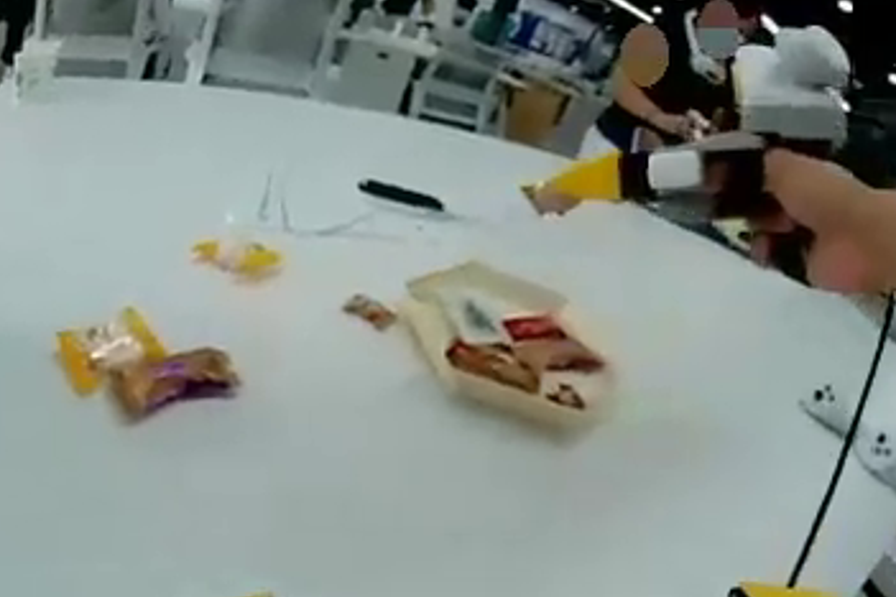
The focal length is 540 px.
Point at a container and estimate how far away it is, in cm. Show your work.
Pixel: (465, 287)
Opposite edges: (403, 301), (611, 386)
Apparent size = sqrt((611 - 403)^2 + (386 - 301)^2) = 225 px
Actual size ≈ 21.1 cm
Distance = focal length * actual size / apparent size = 540 * 21.1 / 225 = 50.6 cm
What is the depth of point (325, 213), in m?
0.60
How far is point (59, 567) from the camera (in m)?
0.18
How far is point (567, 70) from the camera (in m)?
5.10
